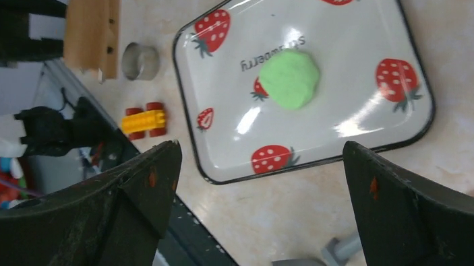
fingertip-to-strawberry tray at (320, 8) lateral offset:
Right by 7.3 cm
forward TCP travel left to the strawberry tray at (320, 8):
26.1 cm
